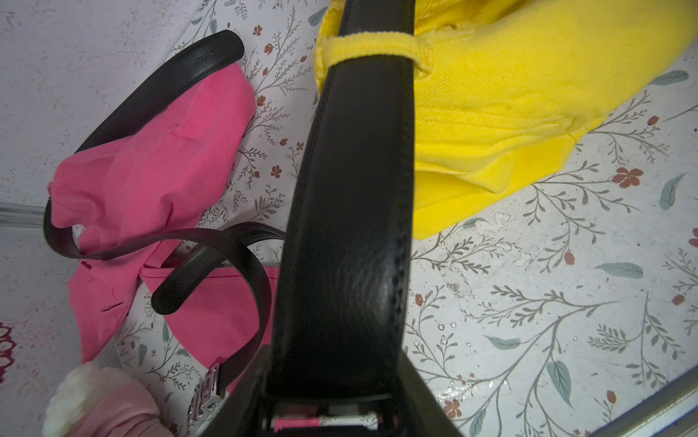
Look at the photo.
pixel (426, 96) distance from lens: 0.107 m
measured depth of pixel (608, 289): 0.202 m
pixel (283, 77) vs pixel (585, 43) nearer: pixel (585, 43)
estimated depth of pixel (169, 334): 0.365 m
pixel (179, 249) distance from lens: 0.338 m
pixel (273, 134) depth: 0.335 m
pixel (283, 77)–pixel (179, 249) distance: 0.265 m
